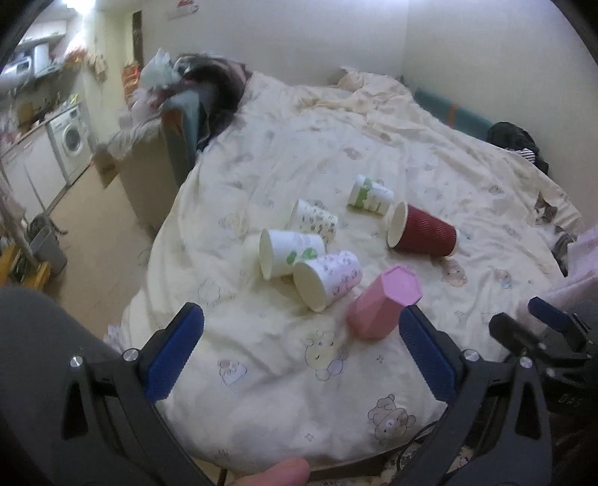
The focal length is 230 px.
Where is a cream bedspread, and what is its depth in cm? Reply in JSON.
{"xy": [336, 168], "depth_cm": 58.5}
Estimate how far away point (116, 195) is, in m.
1.33
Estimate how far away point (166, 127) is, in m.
0.49
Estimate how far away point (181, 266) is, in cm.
29.8
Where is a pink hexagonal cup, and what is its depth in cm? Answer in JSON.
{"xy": [381, 305], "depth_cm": 22.0}
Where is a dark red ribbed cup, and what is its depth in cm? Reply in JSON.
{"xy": [422, 233], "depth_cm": 35.7}
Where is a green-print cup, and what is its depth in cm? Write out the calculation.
Position in the image: (369, 194)
Edge pixels: (352, 188), (391, 204)
Size in the image = √((391 - 352)² + (204 - 188)²) = 42 px
Actual size ≈ 8.4 cm
Distance from the camera = focal length · actual size / size in the image = 230 · 8.4 / 42 = 46.0 cm
